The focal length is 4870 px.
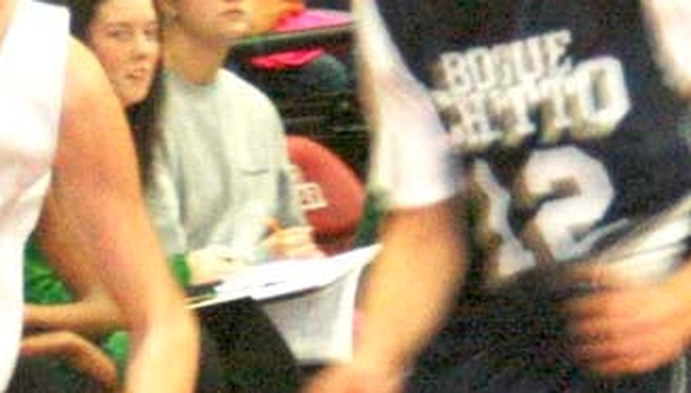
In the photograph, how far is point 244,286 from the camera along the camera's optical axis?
30.6 feet

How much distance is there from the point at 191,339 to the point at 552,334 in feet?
1.46

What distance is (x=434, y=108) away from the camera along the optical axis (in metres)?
5.91

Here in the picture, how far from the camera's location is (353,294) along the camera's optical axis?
9.43 m

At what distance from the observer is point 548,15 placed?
5721 millimetres

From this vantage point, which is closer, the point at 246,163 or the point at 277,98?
the point at 246,163

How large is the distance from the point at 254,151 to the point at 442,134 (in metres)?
3.92

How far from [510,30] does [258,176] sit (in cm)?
413

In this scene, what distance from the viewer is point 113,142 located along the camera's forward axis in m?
5.72

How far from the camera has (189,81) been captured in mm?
9984

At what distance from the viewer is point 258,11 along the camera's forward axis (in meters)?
12.0

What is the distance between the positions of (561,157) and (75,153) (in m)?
0.57

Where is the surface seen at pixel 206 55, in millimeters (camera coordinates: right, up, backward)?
(-286, 289, -9997)

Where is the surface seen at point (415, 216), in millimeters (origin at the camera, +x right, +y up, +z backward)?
(86, -25, -5989)

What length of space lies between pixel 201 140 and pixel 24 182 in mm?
4022

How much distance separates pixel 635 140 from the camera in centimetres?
572

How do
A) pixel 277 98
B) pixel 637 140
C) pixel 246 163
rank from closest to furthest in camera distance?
pixel 637 140 < pixel 246 163 < pixel 277 98

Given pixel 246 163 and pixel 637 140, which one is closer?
pixel 637 140

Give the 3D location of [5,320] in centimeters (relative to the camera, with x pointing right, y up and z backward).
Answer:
(-41, -15, -592)

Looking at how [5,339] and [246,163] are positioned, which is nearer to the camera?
[5,339]

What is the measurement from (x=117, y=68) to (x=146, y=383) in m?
3.89

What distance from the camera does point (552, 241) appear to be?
5.77 m

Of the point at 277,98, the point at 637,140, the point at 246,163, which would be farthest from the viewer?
the point at 277,98
